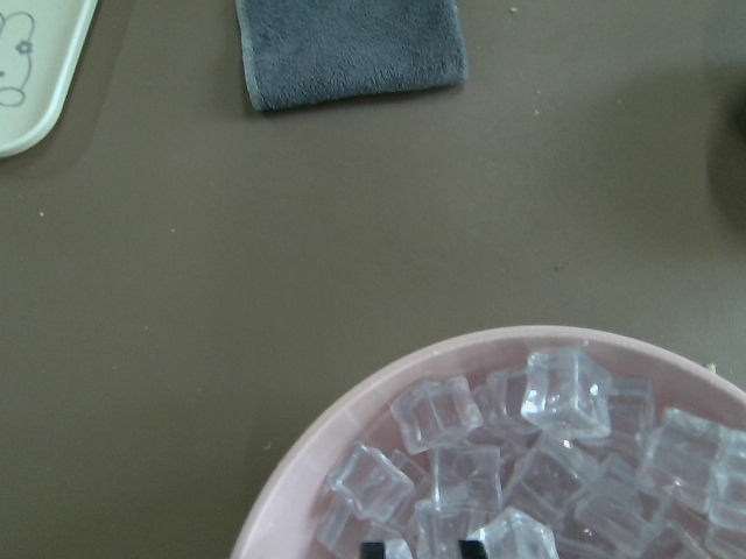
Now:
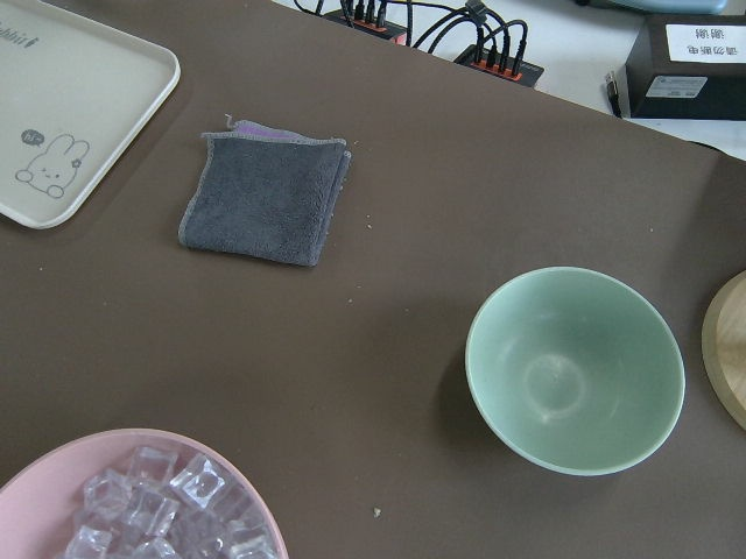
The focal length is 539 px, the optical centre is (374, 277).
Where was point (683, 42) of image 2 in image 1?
out of view
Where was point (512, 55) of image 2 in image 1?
out of view
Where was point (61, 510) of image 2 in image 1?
[301, 536]
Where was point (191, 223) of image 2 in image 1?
[261, 70]
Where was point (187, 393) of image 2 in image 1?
[364, 308]
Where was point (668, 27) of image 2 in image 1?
out of view
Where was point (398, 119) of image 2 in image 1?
out of view
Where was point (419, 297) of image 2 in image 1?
[626, 80]
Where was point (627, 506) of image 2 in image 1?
out of view
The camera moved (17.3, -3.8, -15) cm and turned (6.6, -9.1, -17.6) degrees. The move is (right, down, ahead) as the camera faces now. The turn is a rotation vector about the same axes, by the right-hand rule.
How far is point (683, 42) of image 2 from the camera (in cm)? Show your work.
Match in image 1: out of view, so can't triangulate
Depth by eye ≈ 54.5 cm
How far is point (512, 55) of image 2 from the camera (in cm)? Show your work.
Match in image 1: out of view, so can't triangulate
Depth by eye ≈ 60.5 cm
